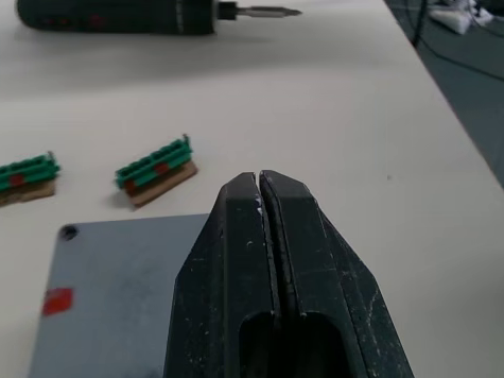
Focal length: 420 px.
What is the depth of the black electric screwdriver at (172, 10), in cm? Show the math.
Real size ≈ 22.9 cm
Endpoints: (17, 10), (295, 10)
Size in the image = 295 - 17 = 278 px
Distance from the camera = focal length · real size / size in the image = 420 · 22.9 / 278 = 34.6 cm
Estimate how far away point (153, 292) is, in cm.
14.3
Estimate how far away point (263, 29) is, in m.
0.339
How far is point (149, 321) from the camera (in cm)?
13.6
